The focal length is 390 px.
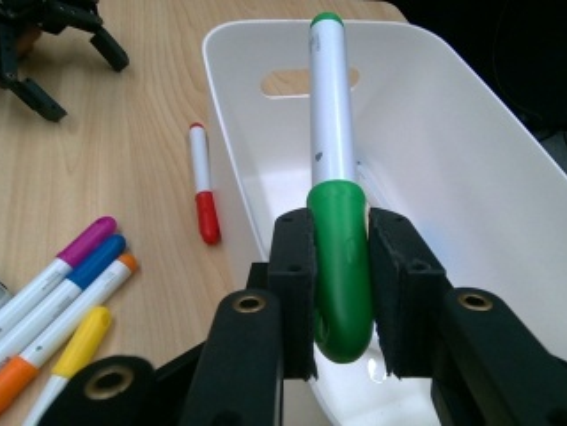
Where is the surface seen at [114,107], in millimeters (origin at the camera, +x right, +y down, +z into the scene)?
(-168, -105, 395)

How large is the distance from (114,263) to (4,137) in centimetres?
17.5

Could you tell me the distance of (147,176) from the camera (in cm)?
35.2

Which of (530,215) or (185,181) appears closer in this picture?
(530,215)

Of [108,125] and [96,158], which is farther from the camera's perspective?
[108,125]

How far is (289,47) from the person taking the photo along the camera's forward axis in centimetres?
26.9

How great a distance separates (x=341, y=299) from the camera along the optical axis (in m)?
0.093

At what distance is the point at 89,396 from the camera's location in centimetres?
5.5

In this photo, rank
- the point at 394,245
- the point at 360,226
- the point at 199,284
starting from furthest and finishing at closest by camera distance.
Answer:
the point at 199,284, the point at 360,226, the point at 394,245

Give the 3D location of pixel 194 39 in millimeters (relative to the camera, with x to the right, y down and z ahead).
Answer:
(-109, -213, 481)

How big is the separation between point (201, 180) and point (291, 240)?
0.263 metres

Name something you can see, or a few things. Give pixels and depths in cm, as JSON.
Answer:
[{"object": "bin", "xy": [500, 178], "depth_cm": 25.0}, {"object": "marker", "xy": [333, 134], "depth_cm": 13.5}]

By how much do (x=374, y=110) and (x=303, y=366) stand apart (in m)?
0.295

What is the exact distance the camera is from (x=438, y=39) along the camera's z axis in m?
0.275

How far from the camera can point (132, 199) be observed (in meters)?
0.336

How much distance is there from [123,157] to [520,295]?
1.121 ft

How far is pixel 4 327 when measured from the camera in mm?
252

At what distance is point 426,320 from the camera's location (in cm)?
7.6
